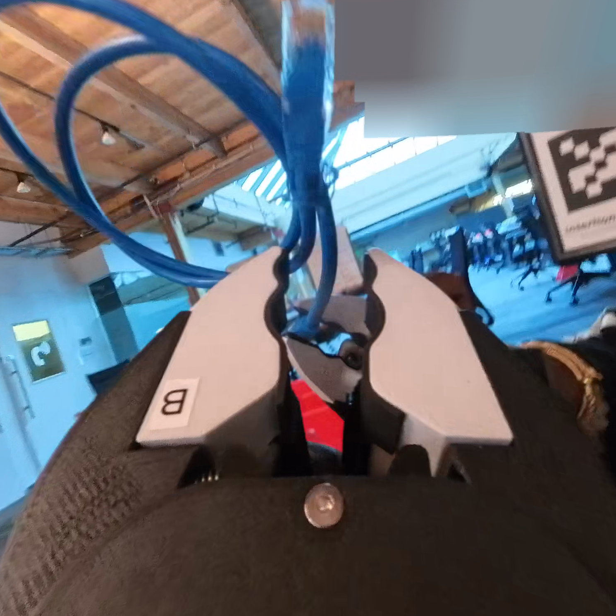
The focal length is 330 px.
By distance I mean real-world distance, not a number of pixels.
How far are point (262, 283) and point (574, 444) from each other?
0.273 feet

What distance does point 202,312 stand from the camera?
0.095 metres

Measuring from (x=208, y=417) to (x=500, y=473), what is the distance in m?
0.054

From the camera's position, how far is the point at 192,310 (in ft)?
0.321

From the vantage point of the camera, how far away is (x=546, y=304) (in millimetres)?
3169

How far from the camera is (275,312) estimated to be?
0.098m

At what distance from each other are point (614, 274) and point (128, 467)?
409.9cm

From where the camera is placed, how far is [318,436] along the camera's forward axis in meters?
0.523

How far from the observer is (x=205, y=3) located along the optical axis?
2.511m

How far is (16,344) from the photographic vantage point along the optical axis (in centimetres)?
449.6

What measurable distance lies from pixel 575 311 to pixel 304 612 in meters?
3.512

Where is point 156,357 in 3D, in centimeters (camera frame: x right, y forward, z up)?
(-3.5, 8.3, -1.1)

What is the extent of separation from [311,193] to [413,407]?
0.237ft

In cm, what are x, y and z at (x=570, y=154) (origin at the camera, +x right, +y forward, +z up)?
(47.8, 55.3, 28.3)

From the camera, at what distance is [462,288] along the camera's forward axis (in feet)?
6.445

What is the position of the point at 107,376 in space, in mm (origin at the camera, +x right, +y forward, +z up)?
(-1696, 3017, -548)

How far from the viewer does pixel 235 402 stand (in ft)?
0.236
